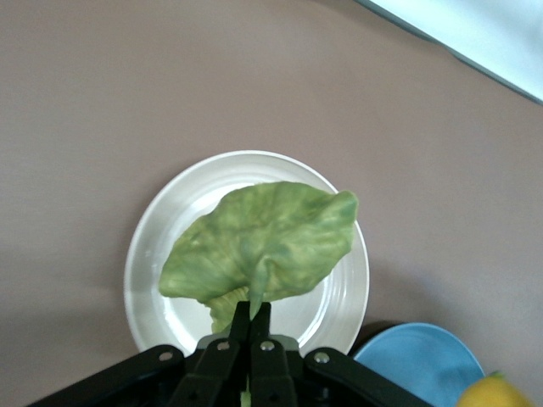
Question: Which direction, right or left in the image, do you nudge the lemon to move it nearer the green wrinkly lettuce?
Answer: left

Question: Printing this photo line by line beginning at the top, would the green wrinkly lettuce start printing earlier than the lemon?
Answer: yes

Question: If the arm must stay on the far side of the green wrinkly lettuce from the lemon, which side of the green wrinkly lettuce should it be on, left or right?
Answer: left

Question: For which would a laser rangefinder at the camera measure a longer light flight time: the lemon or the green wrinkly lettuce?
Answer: the lemon

